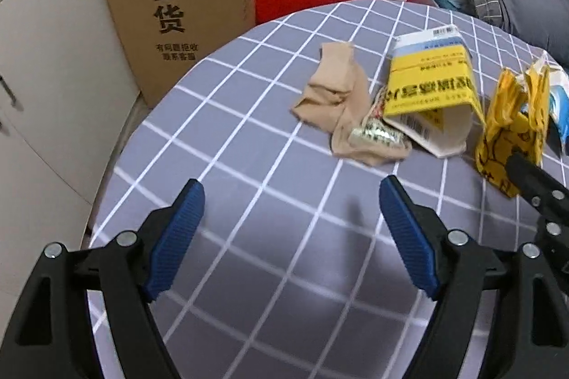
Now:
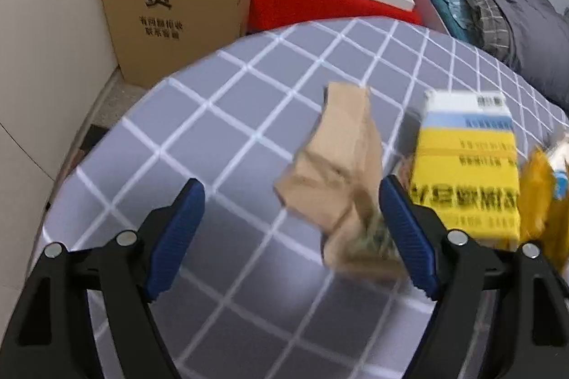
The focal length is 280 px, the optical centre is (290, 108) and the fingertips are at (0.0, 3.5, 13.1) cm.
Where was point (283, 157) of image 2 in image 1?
[294, 92]
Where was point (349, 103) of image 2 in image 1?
[339, 53]
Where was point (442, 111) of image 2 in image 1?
[407, 45]
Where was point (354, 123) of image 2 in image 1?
[343, 64]
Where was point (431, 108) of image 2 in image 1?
[399, 45]
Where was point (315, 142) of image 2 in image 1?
[316, 76]
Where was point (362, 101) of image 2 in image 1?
[348, 51]
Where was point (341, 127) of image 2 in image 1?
[334, 68]
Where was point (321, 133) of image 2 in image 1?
[320, 72]
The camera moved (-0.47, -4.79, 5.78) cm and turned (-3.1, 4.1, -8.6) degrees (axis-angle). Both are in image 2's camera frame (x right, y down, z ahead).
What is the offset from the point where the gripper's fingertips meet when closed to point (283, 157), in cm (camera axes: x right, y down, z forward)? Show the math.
Same point in image 1: (294, 92)
Lens distortion: small
With the camera's turn undone = (294, 92) rotated by (3.1, -4.1, 8.6) degrees = (277, 76)
Parallax in y = 76 - 157 = -81 px
Pixels from centre = 76 - 108 = -32 px
Depth = (focal length × move down - pixels from centre × move ahead) / parallax = (280 × (-4.79) - (-32) × 5.78) / (-81) = (-1341.2 - (-184.96)) / (-81) = -1156.24 / (-81) = 14.3 cm
Right of the camera = (x - centre x) × depth / focal length = (283 - 290) × 14.3 / 280 = -0.4 cm
Down from the camera = (y - centre y) × depth / focal length = (157 - 108) × 14.3 / 280 = 2.5 cm
Offset = (right, down, depth) - fingertips = (-0.4, 2.5, 14.3) - (0.0, 3.5, 13.1) = (-0.4, -1.0, 1.2) cm
Between the fingers? maybe
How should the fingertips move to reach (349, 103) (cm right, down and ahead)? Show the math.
Same point in image 1: (339, 53)
Lens distortion: small
With the camera's turn undone = (339, 53) rotated by (3.1, -4.1, 8.6) degrees = (328, 44)
Parallax in y = 44 - 103 = -59 px
Pixels from centre = 44 - 108 = -64 px
Depth = (focal length × move down - pixels from centre × move ahead) / parallax = (280 × (-4.79) - (-64) × 5.78) / (-59) = (-1341.2 - (-369.92)) / (-59) = -971.28 / (-59) = 16.5 cm
Right of the camera = (x - centre x) × depth / focal length = (349 - 290) × 16.5 / 280 = 3.5 cm
Down from the camera = (y - centre y) × depth / focal length = (103 - 108) × 16.5 / 280 = -0.3 cm
Offset = (right, down, depth) - fingertips = (3.5, -0.3, 16.5) - (0.0, 3.5, 13.1) = (3.5, -3.8, 3.4) cm
Between the fingers? no
